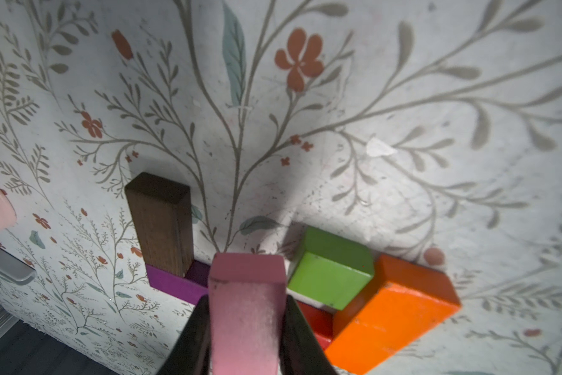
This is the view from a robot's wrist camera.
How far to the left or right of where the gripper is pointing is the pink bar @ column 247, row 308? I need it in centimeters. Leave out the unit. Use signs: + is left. +0.2
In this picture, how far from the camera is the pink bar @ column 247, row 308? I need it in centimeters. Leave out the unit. 7.7
